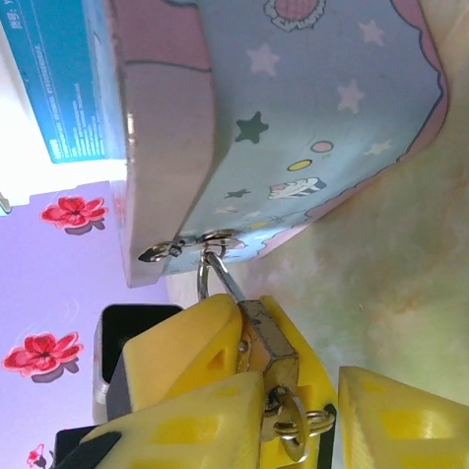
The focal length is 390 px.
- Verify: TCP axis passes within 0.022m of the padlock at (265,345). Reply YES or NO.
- YES
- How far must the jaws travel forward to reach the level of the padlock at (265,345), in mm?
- Still 8mm.
